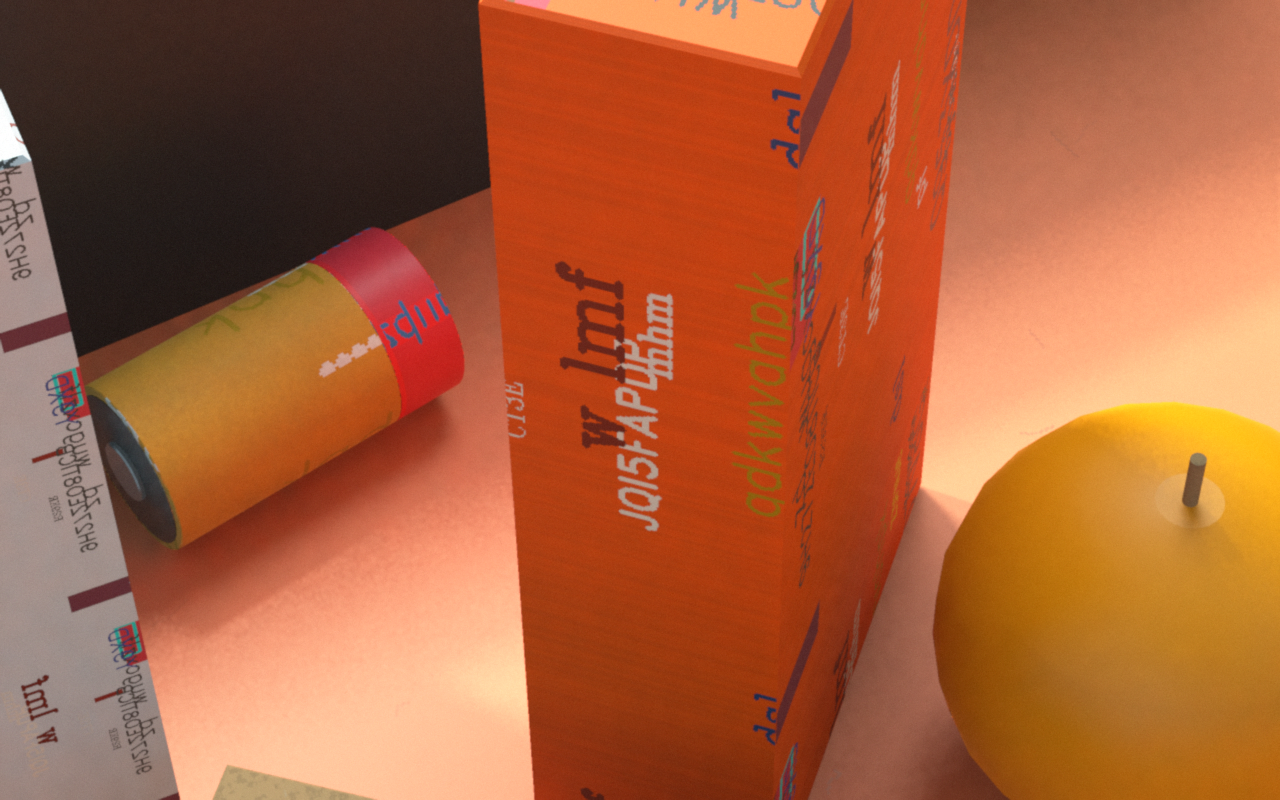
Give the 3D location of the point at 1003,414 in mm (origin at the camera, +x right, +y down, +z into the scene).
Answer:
(67, 3, 572)

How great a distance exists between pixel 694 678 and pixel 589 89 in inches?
4.69

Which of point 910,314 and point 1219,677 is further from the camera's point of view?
point 910,314

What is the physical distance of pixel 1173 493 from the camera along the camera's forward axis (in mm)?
474

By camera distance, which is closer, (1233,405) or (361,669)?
(361,669)

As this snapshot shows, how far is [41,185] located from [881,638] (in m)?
0.167

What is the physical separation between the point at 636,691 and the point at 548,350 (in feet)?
0.249

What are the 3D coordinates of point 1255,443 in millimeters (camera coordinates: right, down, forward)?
(96, 7, 485)

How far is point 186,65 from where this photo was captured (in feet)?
1.789

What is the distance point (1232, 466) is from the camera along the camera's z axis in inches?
18.84

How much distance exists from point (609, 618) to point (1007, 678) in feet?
0.212

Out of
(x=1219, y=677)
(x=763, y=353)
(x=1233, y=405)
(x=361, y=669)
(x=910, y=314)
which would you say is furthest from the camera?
(x=1233, y=405)

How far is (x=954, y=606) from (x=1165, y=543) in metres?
0.037

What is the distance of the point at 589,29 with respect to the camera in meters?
0.365

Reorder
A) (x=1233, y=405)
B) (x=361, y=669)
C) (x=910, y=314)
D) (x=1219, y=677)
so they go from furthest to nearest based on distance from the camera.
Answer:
1. (x=1233, y=405)
2. (x=361, y=669)
3. (x=910, y=314)
4. (x=1219, y=677)

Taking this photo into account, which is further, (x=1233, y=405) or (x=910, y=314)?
(x=1233, y=405)

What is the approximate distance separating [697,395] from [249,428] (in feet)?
0.485

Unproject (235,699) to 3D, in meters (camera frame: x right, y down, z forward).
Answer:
(-0.069, 0.051, 0.534)

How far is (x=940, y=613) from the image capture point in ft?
1.623

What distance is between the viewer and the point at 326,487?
1.847ft

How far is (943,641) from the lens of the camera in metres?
0.492

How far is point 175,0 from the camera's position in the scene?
53.3 centimetres

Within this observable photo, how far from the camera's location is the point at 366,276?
0.551 meters
